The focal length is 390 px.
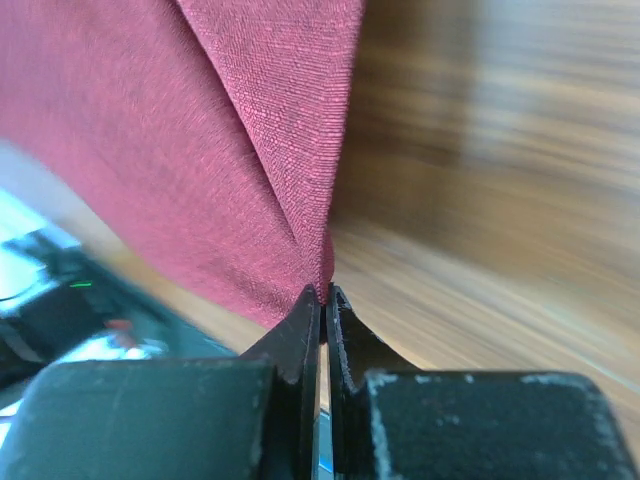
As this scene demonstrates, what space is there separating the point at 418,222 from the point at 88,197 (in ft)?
0.83

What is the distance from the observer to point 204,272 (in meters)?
0.25

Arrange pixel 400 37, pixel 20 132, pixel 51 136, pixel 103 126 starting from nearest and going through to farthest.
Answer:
pixel 400 37 → pixel 103 126 → pixel 51 136 → pixel 20 132

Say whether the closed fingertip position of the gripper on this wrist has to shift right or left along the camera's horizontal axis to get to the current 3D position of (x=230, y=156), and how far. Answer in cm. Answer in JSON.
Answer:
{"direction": "left", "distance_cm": 4.5}

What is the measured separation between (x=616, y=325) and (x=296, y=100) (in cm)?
14.5

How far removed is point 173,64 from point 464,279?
16.6 cm

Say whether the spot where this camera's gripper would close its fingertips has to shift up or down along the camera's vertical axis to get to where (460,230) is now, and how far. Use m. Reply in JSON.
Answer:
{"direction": "up", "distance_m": 0.024}

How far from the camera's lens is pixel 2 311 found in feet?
1.08

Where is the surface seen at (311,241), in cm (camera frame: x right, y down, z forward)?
(-0.6, -0.2, 14.8)

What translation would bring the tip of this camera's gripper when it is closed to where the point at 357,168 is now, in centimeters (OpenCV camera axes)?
(1.4, -5.2, 2.2)

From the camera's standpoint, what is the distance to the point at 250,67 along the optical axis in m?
0.15

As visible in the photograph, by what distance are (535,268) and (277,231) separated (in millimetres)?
112

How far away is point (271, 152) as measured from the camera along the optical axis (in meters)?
0.15

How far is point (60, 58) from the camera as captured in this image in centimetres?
23.3

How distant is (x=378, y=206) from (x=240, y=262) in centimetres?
8.8

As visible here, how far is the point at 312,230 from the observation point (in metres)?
0.15

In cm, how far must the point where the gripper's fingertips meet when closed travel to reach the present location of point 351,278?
5.7

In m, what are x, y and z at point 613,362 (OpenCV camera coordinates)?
(0.113, 0.046, 0.154)

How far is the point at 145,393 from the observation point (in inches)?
1.27

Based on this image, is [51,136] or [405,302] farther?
[51,136]

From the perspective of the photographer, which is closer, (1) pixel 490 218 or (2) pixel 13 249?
(1) pixel 490 218

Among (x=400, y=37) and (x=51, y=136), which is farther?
(x=51, y=136)

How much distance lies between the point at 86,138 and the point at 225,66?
0.526 ft

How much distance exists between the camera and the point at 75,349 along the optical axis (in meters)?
0.35

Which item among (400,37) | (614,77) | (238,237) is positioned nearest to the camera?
(614,77)

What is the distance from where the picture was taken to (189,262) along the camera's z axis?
256 mm

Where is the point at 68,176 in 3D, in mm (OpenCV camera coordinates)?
(-198, -53, 296)
